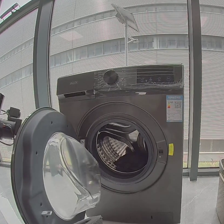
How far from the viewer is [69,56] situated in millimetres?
1473

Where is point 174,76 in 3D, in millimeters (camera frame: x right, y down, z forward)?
(230, -146, 522)

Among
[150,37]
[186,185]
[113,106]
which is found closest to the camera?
[113,106]

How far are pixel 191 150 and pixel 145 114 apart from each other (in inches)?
27.19

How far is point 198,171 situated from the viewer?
101.5cm

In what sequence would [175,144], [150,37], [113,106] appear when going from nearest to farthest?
[175,144] < [113,106] < [150,37]

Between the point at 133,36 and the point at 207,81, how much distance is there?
73.5cm

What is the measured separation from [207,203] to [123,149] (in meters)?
0.69

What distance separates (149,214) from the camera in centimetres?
61.7

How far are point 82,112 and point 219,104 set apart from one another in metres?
1.04

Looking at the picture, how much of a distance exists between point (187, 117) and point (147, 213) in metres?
0.81

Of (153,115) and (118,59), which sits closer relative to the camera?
(153,115)

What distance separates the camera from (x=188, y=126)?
3.421 feet

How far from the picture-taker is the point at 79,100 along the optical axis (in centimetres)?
68.5

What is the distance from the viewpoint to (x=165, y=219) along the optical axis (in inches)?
23.08

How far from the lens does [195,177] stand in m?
0.97

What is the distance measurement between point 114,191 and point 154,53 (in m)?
1.09

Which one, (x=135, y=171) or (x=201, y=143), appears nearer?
(x=135, y=171)

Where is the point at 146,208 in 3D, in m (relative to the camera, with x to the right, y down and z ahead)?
(0.149, 0.497, 0.621)

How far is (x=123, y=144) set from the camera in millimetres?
670

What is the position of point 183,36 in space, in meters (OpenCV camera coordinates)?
(0.541, -0.672, 1.070)

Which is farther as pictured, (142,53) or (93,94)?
(142,53)

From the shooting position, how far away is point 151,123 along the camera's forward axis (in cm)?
57.8
